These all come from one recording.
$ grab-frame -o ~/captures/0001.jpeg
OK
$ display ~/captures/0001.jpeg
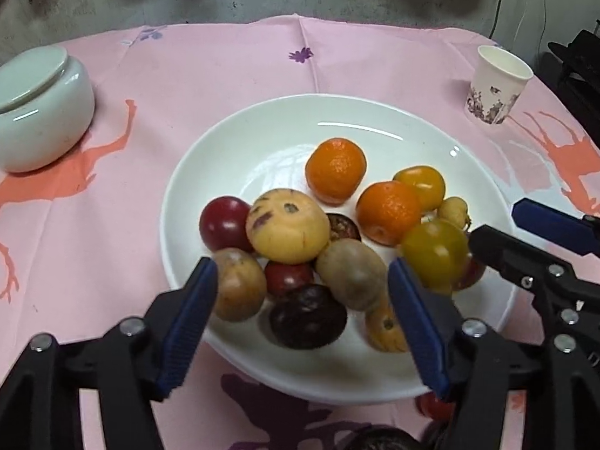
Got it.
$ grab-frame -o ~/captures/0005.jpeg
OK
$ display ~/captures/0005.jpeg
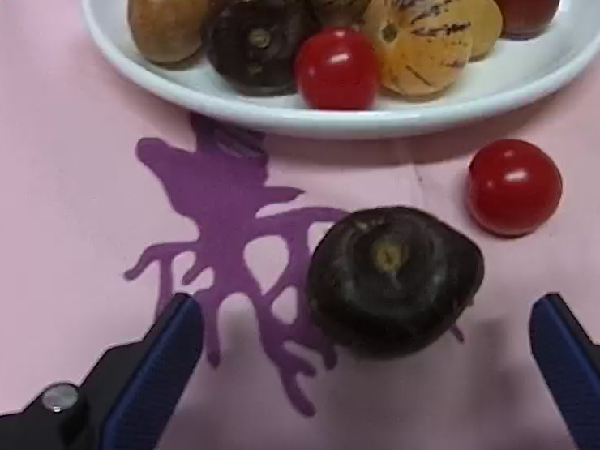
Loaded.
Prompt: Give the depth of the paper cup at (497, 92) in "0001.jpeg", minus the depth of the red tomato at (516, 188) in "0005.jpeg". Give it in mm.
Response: 164 mm.

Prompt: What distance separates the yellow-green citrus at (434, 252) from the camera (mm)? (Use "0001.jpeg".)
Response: Around 166 mm.

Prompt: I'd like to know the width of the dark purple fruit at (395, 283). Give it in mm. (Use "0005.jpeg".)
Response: Around 43 mm.

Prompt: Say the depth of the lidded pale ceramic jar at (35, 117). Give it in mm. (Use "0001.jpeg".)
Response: Around 216 mm.

